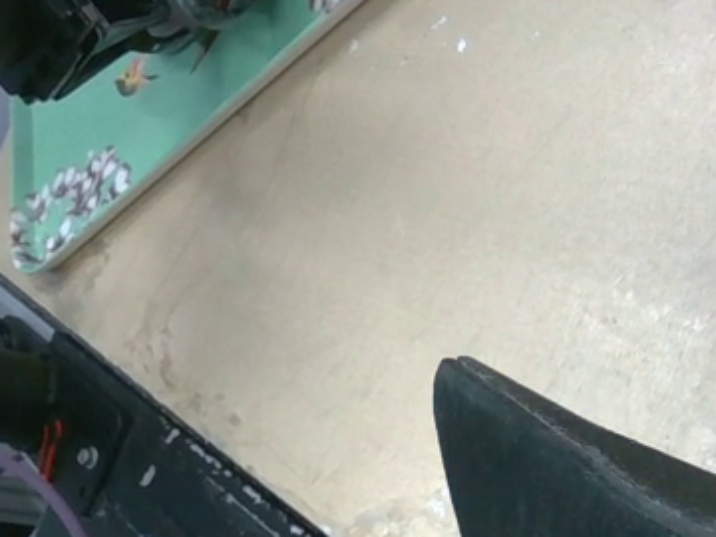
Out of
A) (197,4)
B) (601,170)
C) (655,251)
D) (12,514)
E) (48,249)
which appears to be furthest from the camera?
(48,249)

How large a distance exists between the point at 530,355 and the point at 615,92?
0.108 meters

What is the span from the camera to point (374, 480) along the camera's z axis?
0.385 metres

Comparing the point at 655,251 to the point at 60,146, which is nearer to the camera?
the point at 655,251

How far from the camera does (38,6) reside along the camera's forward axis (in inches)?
16.60

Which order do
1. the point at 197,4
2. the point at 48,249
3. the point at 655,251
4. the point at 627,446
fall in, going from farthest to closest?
the point at 48,249
the point at 197,4
the point at 655,251
the point at 627,446

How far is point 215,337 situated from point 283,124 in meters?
0.126

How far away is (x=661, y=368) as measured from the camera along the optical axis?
0.321 m

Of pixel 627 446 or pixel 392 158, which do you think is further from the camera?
pixel 392 158

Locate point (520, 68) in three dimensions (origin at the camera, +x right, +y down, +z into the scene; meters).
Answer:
(0.067, -0.086, 0.395)

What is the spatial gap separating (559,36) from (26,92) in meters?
0.278

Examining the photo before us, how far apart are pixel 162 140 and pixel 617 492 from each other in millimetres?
506

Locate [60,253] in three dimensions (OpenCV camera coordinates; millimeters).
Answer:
(-215, -11, 598)

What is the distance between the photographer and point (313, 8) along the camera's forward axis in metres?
0.494

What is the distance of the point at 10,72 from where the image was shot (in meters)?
0.449

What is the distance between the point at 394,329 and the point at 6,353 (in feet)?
0.915

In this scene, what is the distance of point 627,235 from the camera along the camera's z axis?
0.343 metres

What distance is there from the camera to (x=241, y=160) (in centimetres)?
50.8

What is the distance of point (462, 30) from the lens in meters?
0.422

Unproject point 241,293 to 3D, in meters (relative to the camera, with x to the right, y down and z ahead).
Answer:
(-0.066, 0.014, 0.476)

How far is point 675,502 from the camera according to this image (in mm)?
91

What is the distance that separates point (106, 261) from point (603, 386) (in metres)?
0.361

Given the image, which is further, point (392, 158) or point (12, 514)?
point (12, 514)
